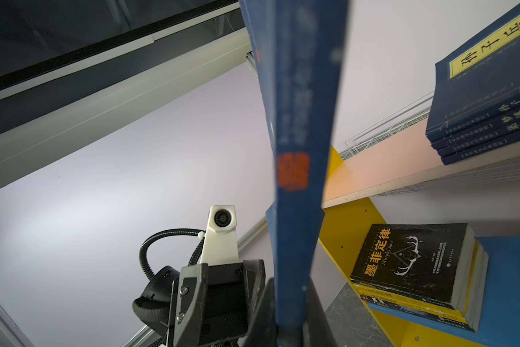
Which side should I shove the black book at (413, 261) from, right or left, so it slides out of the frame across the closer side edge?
left
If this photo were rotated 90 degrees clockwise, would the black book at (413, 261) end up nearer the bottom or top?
bottom
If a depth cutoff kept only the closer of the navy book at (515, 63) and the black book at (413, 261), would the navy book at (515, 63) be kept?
yes
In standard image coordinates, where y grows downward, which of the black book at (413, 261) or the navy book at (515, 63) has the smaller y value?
the navy book
